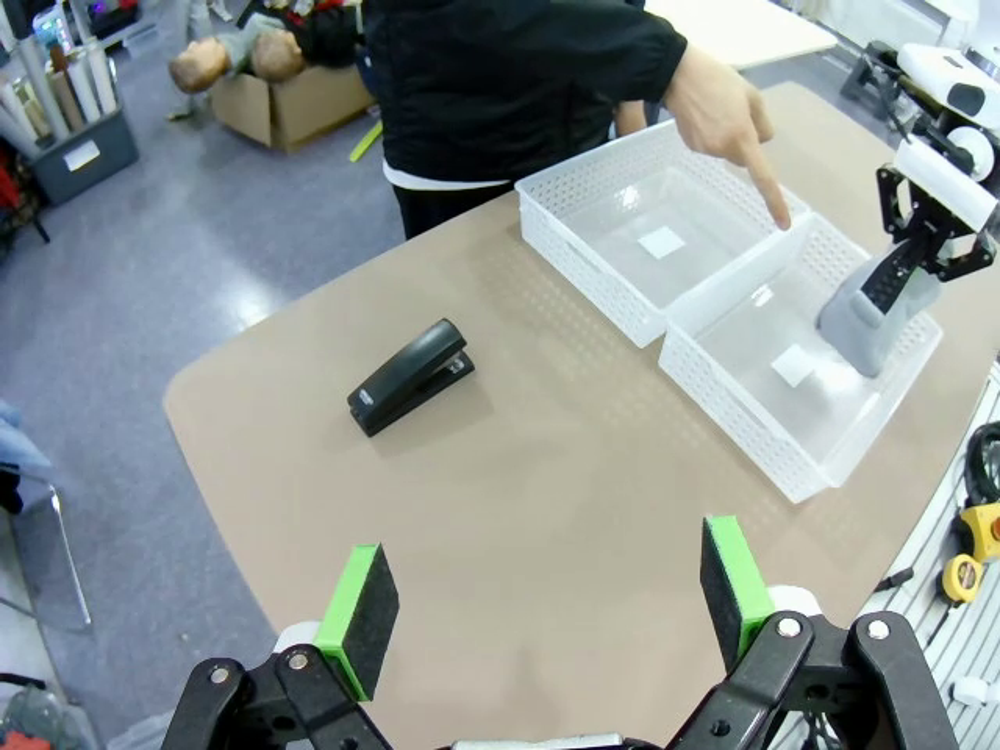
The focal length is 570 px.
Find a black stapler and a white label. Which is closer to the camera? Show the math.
Black stapler: at (432, 363), depth ~ 47.8 cm
White label: at (85, 152), depth ~ 191.0 cm
Depths: 47.8 < 191.0
Closer: black stapler
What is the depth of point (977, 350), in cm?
59.1
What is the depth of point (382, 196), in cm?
196.4
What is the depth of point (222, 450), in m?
0.478
